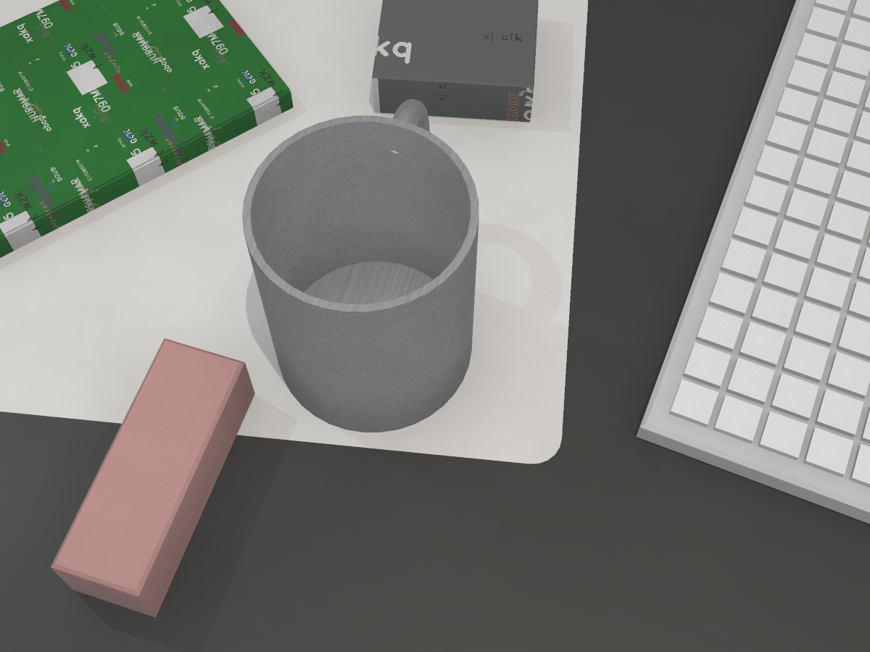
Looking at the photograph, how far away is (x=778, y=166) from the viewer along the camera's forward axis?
54.3 centimetres

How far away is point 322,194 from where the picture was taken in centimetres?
47.8

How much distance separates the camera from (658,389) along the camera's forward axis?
1.612 ft

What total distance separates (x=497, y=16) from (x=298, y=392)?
0.714ft

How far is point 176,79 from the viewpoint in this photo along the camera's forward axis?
57.4 cm

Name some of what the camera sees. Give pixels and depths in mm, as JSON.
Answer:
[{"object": "mug", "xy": [367, 247], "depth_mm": 523}, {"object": "block", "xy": [156, 478], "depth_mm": 452}]

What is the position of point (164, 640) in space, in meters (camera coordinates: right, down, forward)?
(-0.106, 0.123, 0.455)

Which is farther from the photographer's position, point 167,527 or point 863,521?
point 863,521

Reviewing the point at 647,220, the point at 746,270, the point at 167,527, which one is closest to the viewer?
the point at 167,527

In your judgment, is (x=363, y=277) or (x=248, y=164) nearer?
(x=363, y=277)

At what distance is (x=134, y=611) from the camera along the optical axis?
18.14 inches

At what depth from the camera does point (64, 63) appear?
57.9cm

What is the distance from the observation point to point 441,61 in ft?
1.84

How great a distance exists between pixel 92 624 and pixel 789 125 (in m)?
0.38

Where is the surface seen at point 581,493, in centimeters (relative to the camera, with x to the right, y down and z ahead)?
(6.1, 7.0, 48.4)

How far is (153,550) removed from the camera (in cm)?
43.8

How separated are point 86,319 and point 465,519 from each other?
19.3 centimetres

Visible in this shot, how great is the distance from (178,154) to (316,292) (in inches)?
4.00
